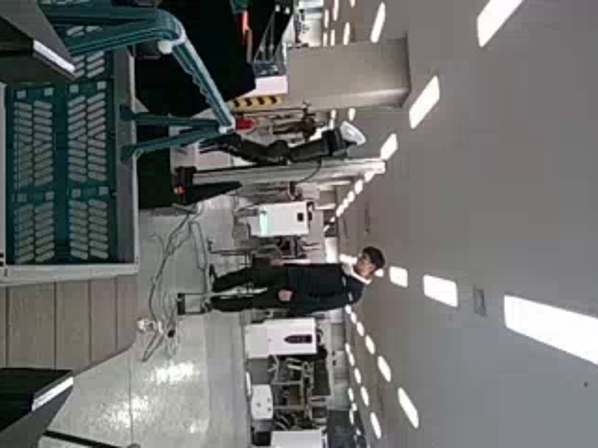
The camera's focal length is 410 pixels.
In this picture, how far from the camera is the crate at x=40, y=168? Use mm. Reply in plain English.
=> The distance between the lens and the crate at x=40, y=168 is 424mm.
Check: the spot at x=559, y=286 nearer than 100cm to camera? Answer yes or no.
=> no
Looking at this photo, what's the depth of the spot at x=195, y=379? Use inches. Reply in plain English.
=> The spot at x=195, y=379 has a depth from the camera of 138.1in.
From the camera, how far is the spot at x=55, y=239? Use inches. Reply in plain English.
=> The estimated depth of the spot at x=55, y=239 from the camera is 16.4in.
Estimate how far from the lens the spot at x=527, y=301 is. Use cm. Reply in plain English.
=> The spot at x=527, y=301 is at a depth of 310.9cm.
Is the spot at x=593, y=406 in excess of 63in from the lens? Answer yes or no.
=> yes
